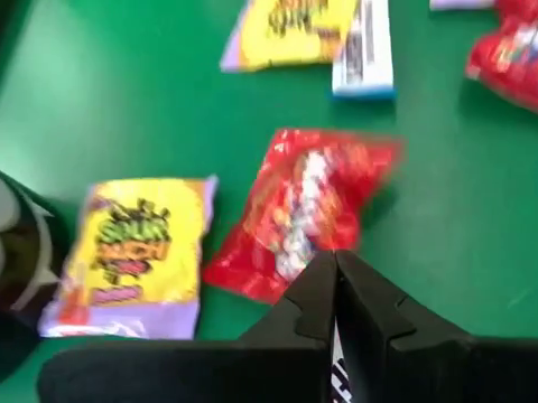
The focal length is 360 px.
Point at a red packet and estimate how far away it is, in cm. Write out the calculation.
Location: (325, 169)
Endpoints: (258, 299), (345, 132)
Span in the image = √((345 − 258)² + (299 − 132)²) = 188 px
Real span ≈ 8.0 cm
Depth = focal length × real span ÷ span in the image = 360 × 8.0 ÷ 188 = 15.3 cm
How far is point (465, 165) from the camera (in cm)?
15.9
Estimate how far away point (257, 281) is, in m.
0.153
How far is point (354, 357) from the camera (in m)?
0.080
